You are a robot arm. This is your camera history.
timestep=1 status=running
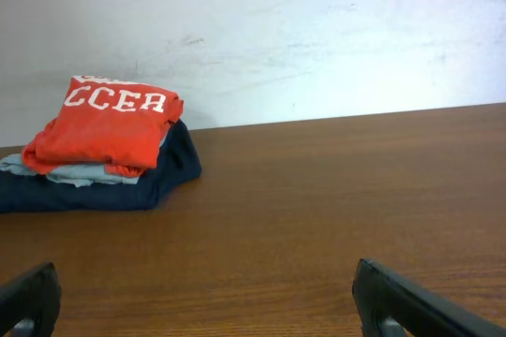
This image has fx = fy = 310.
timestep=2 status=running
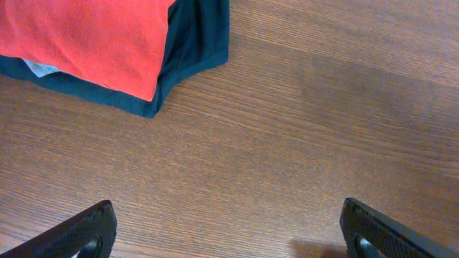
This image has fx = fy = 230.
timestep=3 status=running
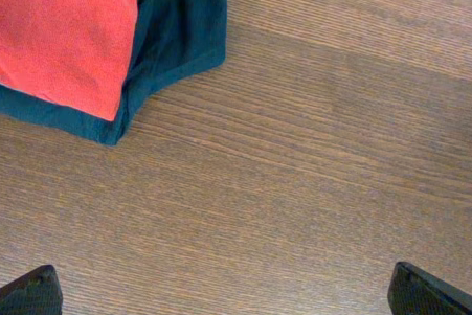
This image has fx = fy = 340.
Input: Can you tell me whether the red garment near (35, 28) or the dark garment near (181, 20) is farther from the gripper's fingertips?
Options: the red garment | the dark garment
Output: the dark garment
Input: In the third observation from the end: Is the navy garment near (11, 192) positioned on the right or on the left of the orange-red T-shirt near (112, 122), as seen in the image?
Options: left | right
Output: left
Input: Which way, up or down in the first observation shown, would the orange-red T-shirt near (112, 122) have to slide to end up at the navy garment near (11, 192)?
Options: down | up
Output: down
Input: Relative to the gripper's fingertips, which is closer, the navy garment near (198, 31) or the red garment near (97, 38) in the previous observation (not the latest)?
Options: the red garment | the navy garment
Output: the red garment
